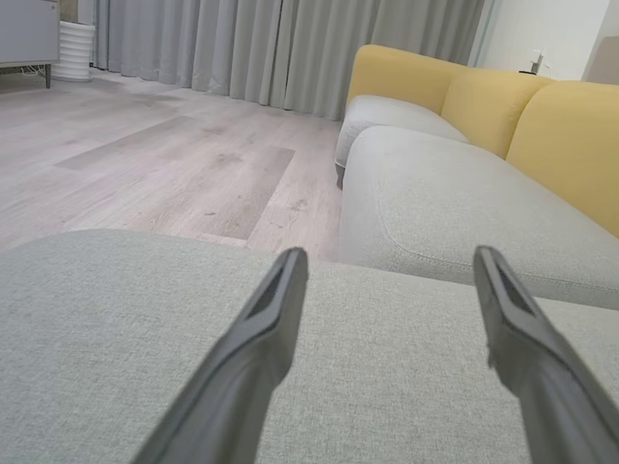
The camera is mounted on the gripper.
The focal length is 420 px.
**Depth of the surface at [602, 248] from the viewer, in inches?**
26.1 inches

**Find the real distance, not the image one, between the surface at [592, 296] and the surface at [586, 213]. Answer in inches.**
19.8 inches

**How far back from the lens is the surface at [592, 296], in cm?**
57.5 centimetres

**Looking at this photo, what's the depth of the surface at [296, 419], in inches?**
9.5 inches

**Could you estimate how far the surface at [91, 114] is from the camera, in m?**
2.275 metres

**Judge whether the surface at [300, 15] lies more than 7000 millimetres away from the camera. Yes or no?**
No

